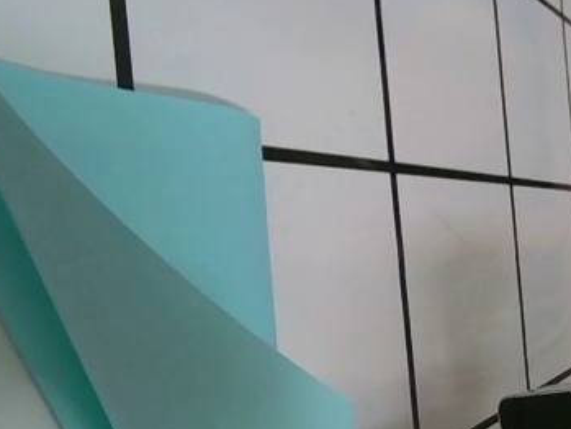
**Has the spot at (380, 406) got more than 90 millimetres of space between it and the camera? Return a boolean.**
true

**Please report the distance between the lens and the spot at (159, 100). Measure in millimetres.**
146 millimetres

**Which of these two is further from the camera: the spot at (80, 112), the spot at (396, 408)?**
the spot at (396, 408)

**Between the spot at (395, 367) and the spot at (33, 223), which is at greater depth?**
the spot at (395, 367)

